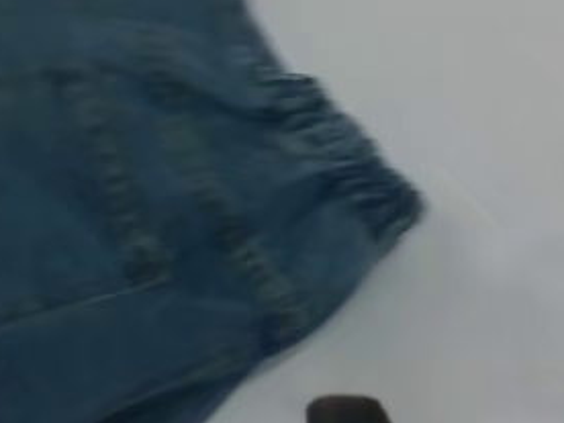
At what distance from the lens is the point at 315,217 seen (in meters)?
0.63

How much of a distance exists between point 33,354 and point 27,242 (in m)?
0.06

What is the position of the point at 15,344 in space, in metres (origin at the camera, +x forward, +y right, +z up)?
(0.550, -0.118, -0.059)

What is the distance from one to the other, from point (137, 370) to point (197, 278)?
58mm

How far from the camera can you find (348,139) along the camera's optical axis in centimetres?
65.8

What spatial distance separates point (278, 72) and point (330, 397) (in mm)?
184

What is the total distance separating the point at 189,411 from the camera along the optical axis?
0.57 meters

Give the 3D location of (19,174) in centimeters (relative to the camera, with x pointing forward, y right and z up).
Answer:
(58.9, -12.5, 1.8)

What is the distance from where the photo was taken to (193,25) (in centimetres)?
67.8

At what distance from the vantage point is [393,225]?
2.107ft

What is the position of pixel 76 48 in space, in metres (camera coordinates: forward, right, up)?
(0.634, -0.105, 0.084)

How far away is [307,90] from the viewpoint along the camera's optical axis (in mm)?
674

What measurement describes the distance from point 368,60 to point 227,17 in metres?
0.09

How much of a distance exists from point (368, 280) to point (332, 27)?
0.16 meters

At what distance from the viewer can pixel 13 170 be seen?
0.59 meters

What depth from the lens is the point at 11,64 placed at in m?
0.62

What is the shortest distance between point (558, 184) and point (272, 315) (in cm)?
21.3

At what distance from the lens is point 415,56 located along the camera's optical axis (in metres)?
0.74
